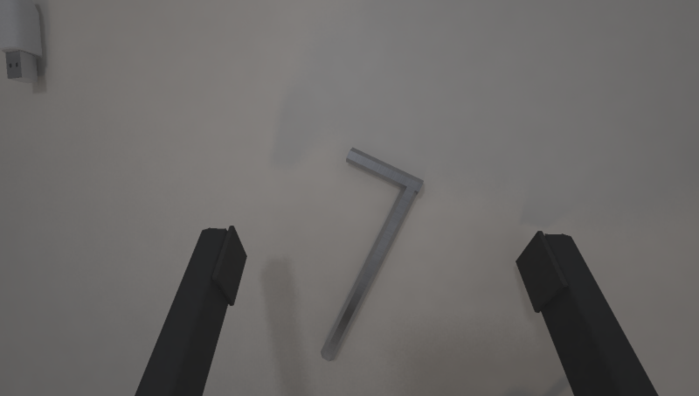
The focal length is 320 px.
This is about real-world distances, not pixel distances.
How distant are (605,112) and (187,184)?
16.8 cm

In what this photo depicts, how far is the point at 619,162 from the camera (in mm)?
115

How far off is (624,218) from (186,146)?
17.6cm

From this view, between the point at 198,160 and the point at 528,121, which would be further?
the point at 198,160

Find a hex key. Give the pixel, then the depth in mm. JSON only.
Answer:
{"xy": [379, 246], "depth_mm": 125}

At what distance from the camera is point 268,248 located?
13.8cm

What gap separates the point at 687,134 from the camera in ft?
0.367

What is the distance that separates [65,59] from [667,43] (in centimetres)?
24.8

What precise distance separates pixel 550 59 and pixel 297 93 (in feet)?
0.317

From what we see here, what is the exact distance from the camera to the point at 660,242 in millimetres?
115

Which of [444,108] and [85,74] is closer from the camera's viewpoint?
[444,108]

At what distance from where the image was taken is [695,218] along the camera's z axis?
11.3 cm

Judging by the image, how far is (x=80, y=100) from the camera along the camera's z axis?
0.149 m

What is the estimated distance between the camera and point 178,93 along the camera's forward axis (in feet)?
0.463

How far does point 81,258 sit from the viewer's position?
153 millimetres

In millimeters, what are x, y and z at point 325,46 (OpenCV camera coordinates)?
(-10, -62, 130)

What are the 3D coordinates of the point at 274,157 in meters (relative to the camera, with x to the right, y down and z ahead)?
(-0.032, -0.017, 0.135)
